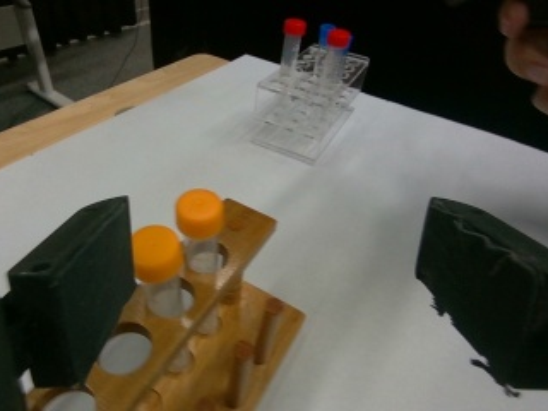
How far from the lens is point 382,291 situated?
0.298 metres

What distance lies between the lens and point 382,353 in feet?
0.846

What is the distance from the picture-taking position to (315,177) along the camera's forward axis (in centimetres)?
39.9

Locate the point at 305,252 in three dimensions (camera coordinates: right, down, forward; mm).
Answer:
(26, 40, 317)

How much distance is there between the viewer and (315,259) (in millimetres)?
313

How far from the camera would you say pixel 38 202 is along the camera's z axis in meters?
0.315

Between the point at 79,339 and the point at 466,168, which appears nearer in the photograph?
the point at 79,339

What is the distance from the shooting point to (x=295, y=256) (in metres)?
0.312

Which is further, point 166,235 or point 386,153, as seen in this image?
point 386,153

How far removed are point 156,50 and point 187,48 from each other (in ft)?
0.461

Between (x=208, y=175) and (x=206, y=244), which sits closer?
(x=206, y=244)

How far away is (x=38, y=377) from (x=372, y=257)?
28.7cm

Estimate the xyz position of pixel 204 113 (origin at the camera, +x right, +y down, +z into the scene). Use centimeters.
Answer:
(-8.9, -11.7, 47.0)

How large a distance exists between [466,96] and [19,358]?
845 mm

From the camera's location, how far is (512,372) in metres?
0.072

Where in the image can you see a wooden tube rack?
(238, 341)

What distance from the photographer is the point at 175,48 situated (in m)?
1.472

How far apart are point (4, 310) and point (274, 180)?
1.087 feet

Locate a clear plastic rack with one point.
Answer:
(307, 103)
